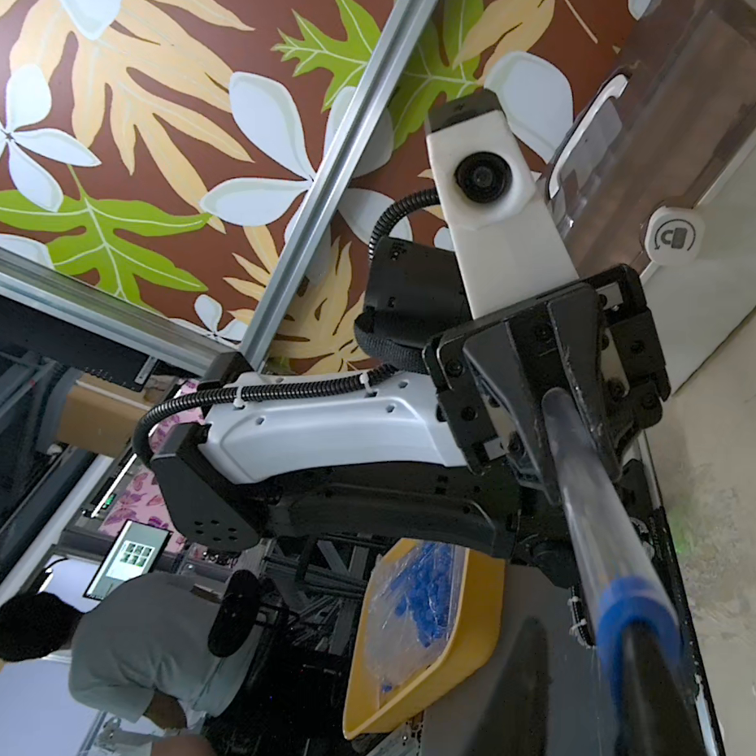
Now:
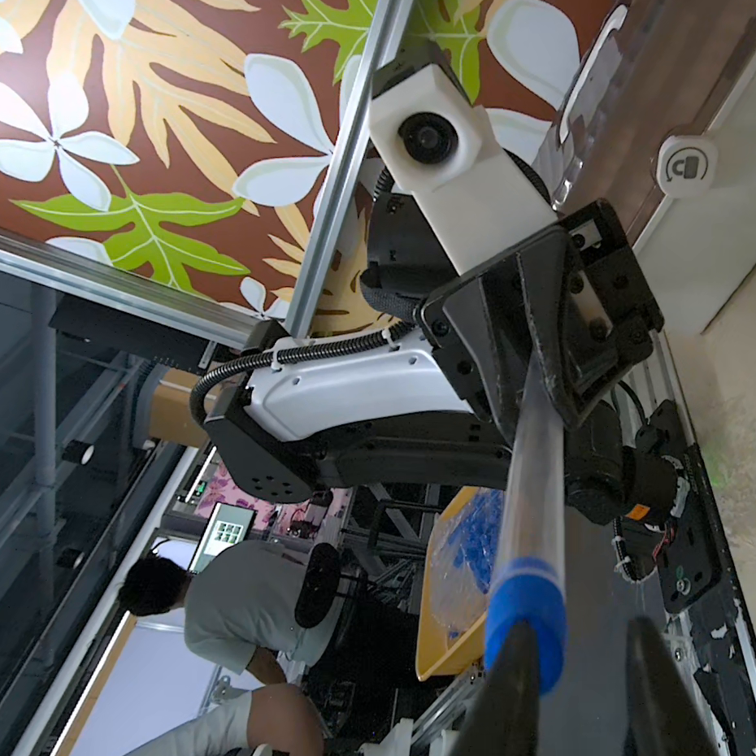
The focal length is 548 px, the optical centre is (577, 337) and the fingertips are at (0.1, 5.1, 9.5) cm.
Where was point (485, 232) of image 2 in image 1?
[510, 279]
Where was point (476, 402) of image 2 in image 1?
[472, 452]
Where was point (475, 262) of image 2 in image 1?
[494, 307]
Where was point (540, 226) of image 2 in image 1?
[566, 280]
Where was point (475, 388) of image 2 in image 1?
[477, 437]
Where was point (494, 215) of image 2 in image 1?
[521, 261]
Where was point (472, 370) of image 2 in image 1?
[478, 416]
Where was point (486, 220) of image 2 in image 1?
[513, 266]
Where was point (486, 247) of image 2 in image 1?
[508, 294]
